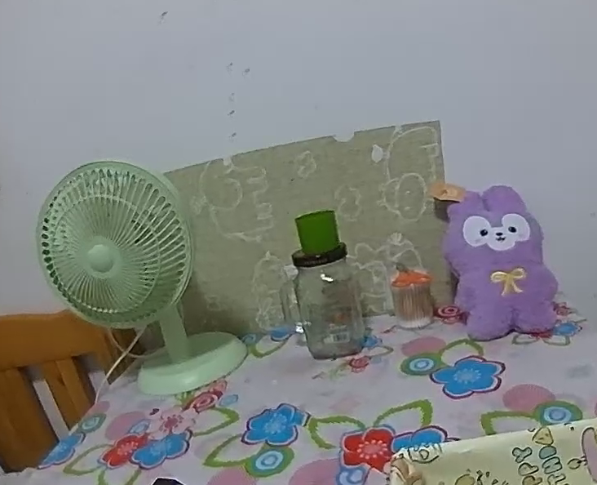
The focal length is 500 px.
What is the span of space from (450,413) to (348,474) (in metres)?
0.13

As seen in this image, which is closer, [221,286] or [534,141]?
[534,141]

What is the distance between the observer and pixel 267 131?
2.455 feet

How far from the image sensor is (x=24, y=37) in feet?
2.55

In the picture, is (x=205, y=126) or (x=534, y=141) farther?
(x=205, y=126)

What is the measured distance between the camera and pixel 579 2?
618 millimetres

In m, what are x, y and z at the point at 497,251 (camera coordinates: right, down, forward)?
(0.251, 0.007, 0.607)

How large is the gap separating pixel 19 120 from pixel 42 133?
6.4 centimetres

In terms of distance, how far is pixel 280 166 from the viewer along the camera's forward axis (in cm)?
75.6

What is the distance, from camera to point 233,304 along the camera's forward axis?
0.81 meters

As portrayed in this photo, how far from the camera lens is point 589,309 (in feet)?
2.32

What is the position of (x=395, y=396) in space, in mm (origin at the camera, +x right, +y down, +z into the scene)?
(103, 164, 514)

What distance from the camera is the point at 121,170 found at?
1.871 feet

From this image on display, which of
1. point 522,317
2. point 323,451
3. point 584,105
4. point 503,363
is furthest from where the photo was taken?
point 584,105

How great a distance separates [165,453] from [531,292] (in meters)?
0.48

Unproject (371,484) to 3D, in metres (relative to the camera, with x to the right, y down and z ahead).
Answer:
(0.056, 0.200, 0.381)

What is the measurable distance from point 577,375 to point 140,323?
53.5cm

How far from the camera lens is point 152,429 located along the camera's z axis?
22.31 inches

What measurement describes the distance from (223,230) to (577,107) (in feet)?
1.88

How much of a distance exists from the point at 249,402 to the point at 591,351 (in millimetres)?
413

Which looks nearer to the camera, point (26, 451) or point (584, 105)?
point (584, 105)

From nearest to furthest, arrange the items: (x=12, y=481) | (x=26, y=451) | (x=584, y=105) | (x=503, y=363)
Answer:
(x=503, y=363), (x=584, y=105), (x=12, y=481), (x=26, y=451)

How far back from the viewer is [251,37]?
72.1 centimetres
